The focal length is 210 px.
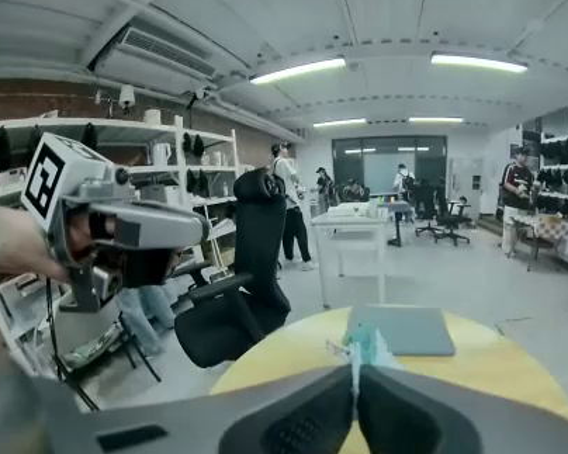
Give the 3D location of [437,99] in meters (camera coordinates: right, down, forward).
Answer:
(2.920, -2.847, 3.380)

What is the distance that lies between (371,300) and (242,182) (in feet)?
4.92

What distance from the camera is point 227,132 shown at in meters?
4.15

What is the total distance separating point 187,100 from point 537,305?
495.5cm

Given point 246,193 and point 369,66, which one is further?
point 369,66

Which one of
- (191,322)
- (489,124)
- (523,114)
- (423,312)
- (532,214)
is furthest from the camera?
(489,124)

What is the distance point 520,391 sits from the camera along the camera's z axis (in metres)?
0.13

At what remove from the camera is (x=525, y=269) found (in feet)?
5.01

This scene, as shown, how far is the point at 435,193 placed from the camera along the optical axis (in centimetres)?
311.6

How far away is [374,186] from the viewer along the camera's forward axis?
495.7 centimetres

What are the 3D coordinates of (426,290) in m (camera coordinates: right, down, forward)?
(1.412, 0.625, 1.735)

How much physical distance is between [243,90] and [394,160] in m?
3.66

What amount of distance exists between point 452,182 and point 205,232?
6.09 m

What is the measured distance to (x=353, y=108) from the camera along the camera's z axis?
14.863ft

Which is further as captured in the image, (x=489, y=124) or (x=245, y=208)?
(x=489, y=124)

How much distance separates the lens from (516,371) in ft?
0.53

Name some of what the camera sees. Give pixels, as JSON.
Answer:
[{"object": "pouch", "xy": [360, 350]}]

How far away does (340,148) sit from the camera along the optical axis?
5183mm
